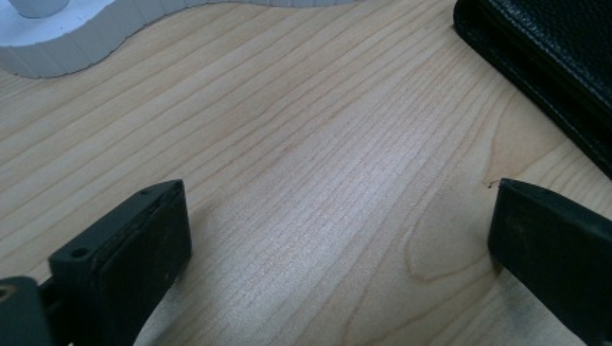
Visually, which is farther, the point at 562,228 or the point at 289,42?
the point at 289,42

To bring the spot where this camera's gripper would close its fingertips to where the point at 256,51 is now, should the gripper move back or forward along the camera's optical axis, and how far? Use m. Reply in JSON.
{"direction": "forward", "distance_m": 0.019}

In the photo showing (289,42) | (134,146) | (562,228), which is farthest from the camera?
(289,42)

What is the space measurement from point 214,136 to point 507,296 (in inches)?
4.10

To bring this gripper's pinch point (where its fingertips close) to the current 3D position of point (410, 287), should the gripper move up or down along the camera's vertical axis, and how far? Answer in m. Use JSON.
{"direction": "down", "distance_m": 0.026}

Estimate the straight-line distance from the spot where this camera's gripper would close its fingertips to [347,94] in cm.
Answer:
3.8

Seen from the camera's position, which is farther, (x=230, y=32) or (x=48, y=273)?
(x=230, y=32)

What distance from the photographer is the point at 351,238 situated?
95 mm

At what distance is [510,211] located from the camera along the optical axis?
77mm

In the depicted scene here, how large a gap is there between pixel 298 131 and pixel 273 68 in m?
0.033

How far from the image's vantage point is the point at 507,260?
8.3 cm

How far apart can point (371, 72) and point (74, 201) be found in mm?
116

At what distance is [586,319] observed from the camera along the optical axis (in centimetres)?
6.0

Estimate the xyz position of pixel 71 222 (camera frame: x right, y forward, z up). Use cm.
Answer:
(-7.3, 9.7, -1.6)

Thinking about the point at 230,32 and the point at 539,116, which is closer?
the point at 539,116

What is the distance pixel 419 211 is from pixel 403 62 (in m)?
0.065

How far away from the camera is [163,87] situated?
0.123 meters

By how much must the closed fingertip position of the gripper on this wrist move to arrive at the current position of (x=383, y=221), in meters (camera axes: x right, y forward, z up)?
(0.014, -0.015, -0.009)

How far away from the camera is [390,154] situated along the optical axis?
0.354 feet

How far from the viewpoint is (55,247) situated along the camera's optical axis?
94 millimetres

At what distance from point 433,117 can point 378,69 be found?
0.097ft

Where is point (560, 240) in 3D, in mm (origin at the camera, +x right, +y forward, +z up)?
(53, 64, -14)

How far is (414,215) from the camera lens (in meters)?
0.098

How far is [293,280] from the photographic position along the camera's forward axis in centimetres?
8.9

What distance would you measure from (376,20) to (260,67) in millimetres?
57

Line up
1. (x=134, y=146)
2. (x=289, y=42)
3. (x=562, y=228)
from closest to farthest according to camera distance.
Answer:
(x=562, y=228)
(x=134, y=146)
(x=289, y=42)

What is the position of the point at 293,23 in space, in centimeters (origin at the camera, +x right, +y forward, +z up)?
(-0.5, 13.9, 6.7)
